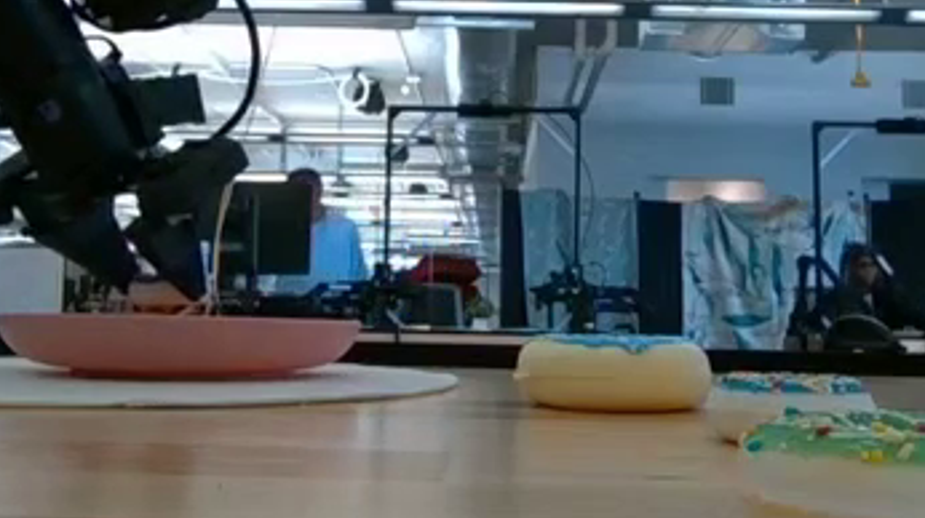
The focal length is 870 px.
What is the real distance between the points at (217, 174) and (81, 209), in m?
0.126
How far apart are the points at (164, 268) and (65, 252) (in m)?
0.070
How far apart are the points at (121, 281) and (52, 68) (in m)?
0.152
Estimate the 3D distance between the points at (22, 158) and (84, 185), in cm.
9.5
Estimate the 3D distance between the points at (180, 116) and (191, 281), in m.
0.101
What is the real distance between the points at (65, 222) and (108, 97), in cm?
9.1
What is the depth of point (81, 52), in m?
0.466
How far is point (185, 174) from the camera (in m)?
0.447
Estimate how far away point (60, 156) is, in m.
0.469
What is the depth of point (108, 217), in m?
0.547
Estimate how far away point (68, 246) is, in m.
0.522
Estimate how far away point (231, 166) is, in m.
0.472
